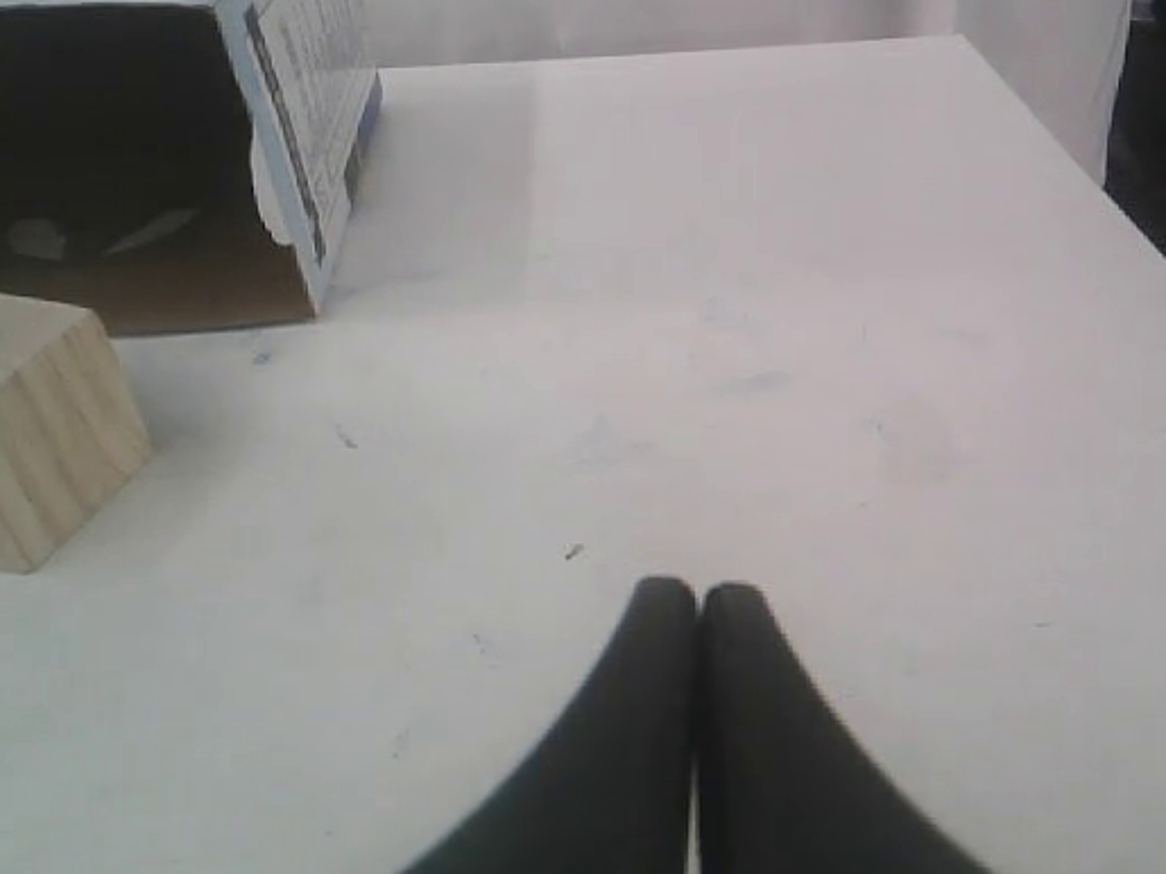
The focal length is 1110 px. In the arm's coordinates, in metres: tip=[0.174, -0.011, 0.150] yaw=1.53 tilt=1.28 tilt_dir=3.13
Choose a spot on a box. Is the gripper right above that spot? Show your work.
Box: at (148, 98)
Going straight down, the gripper lands: below the picture
Error right in the picture ≈ -0.234 m
Error up in the picture ≈ 0.369 m
Picture right, in the arm's axes = (cos(yaw), sin(yaw)) = (cos(1.53), sin(1.53)) = (0.041, 0.999)
Picture up, in the arm's axes = (-sin(yaw), cos(yaw)) = (-0.999, 0.041)
Move = error right * picture right + error up * picture up = -0.234 * (0.041, 0.999) + 0.369 * (-0.999, 0.041) = (-0.378, -0.219) m
Goal = tip + move = (0.174, -0.011) + (-0.378, -0.219) = (-0.204, -0.230) m
Distance to move = sqrt((-0.378)^2 + (-0.219)^2) = 0.437 m
Lined up (within 0.02 m)? 0.437 >= 0.02, so no
